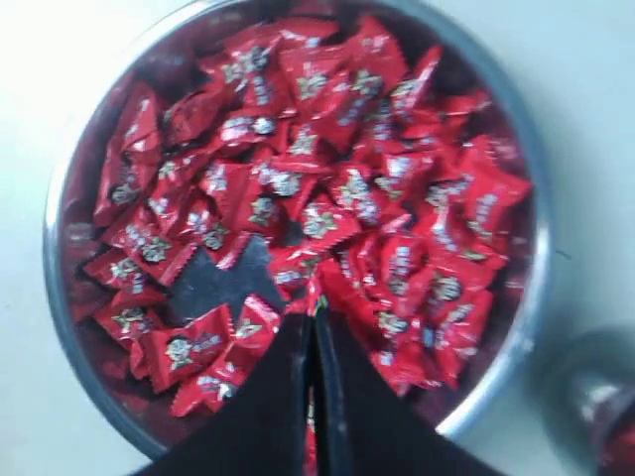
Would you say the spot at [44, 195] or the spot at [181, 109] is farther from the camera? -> the spot at [44, 195]
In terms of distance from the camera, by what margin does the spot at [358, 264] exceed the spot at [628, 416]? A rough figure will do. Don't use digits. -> seventy-four millimetres
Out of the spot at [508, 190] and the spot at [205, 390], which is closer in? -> the spot at [508, 190]
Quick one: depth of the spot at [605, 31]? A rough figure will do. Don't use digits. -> two hundred twenty-four millimetres
